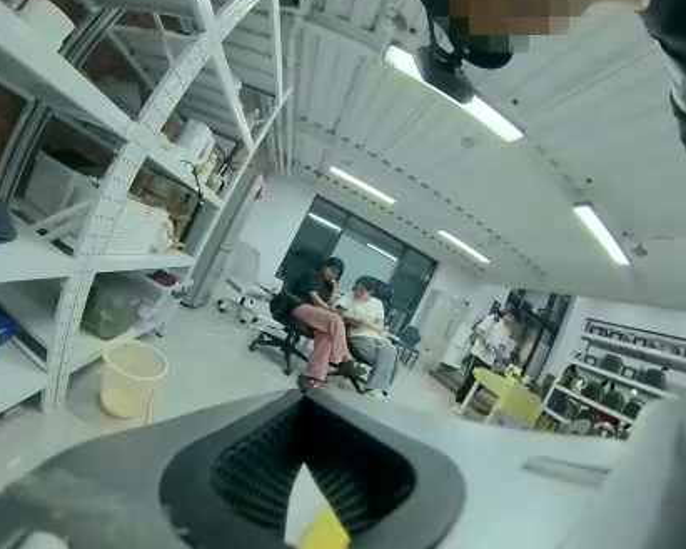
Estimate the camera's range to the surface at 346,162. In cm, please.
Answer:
393.2cm.
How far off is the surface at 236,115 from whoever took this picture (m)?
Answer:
1.005m.
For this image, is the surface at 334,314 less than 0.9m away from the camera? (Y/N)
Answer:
N.
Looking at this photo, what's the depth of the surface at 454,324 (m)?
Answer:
5.423m.
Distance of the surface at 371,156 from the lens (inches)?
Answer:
141.5in.
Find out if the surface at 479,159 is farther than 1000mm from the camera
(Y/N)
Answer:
Y.
